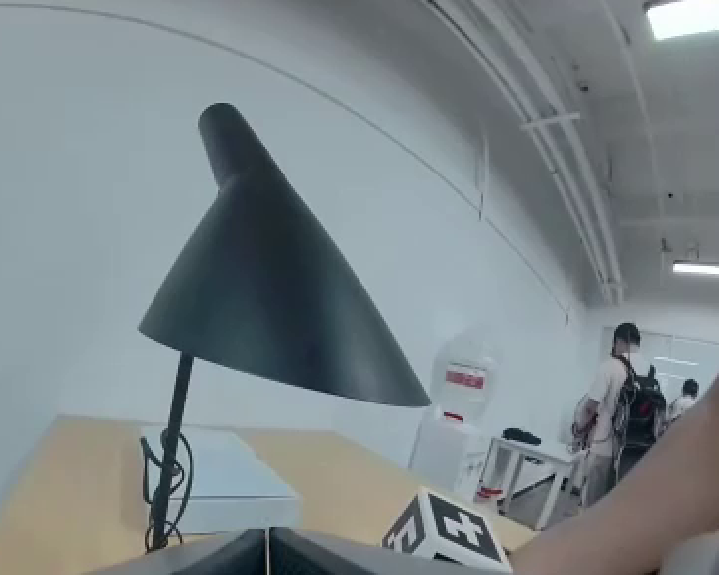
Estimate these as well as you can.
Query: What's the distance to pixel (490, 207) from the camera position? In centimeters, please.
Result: ~210.1 centimeters
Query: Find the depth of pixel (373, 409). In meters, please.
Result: ~1.257 meters
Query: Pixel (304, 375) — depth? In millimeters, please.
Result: ~101 millimeters
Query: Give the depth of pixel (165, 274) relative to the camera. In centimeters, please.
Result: ~75.6 centimeters
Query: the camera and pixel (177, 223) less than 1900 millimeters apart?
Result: Yes
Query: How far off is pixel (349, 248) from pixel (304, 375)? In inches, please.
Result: ~45.1 inches
